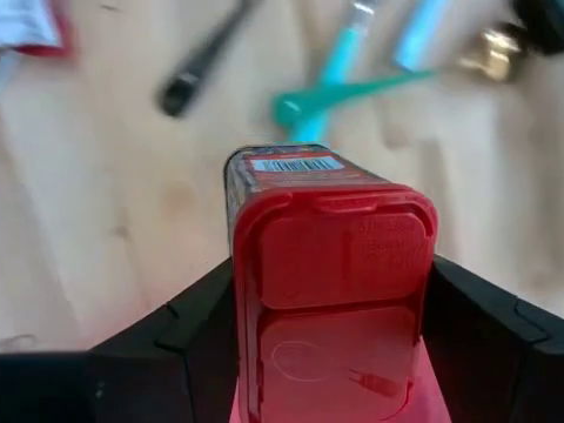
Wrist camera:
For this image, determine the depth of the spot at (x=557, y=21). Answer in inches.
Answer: 10 in.
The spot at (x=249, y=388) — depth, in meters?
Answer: 0.08 m.
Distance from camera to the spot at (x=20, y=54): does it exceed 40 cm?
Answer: No.
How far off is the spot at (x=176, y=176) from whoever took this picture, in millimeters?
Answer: 239 mm.
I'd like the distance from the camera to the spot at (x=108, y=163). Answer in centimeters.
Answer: 23 cm.
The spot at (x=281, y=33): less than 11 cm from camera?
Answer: No.
